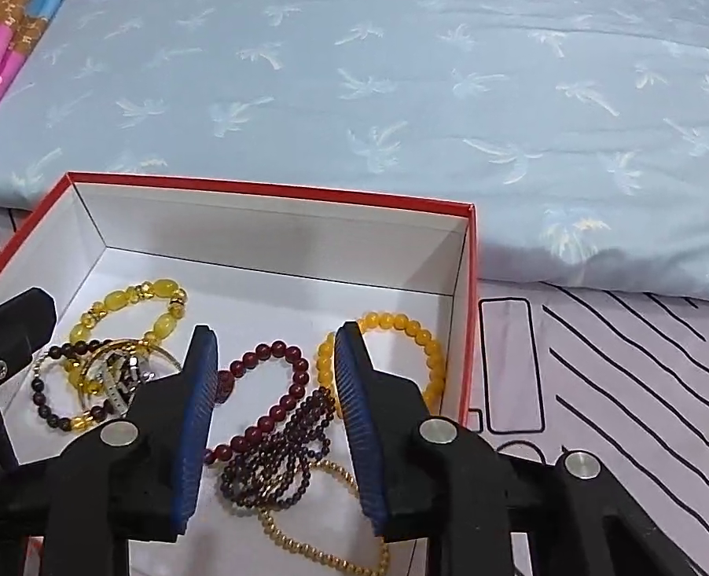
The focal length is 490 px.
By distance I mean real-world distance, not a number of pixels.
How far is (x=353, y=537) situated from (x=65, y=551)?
0.158 metres

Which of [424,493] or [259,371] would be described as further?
[259,371]

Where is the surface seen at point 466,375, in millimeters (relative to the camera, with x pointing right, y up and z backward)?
(39, -31, -166)

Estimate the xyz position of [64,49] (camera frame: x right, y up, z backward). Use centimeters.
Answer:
(-32.0, 26.3, -42.5)

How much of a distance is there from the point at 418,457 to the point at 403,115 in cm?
27.2

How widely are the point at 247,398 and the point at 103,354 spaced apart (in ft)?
0.265

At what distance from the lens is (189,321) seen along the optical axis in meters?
0.256

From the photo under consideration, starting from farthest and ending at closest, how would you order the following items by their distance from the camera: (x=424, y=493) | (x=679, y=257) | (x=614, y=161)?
(x=614, y=161)
(x=679, y=257)
(x=424, y=493)

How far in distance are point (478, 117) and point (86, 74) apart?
1.166 feet

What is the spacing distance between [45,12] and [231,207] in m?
0.536

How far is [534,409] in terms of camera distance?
0.221m

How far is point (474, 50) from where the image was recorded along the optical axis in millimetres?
370

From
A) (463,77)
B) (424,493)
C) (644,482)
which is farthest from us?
(463,77)

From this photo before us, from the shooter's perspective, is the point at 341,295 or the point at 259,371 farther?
the point at 341,295

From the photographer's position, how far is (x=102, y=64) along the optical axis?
1.275ft

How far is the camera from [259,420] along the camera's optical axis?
8.37 inches

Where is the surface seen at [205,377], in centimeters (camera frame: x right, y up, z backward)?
(-3.3, -2.1, -10.6)

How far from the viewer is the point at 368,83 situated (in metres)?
0.340

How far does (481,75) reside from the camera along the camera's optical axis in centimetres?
34.4

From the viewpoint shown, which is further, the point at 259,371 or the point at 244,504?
the point at 259,371

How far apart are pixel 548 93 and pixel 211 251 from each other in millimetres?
268

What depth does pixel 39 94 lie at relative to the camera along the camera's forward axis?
14.28 inches

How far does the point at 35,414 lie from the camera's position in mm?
217
